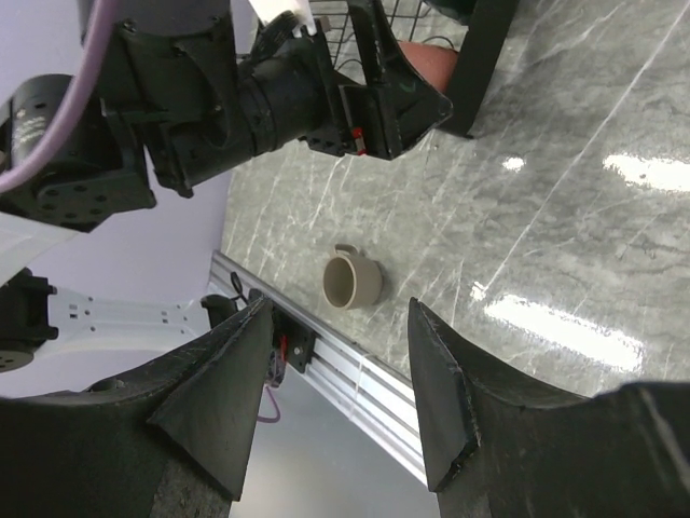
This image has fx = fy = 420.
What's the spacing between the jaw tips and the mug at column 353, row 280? roughly 37.8 centimeters
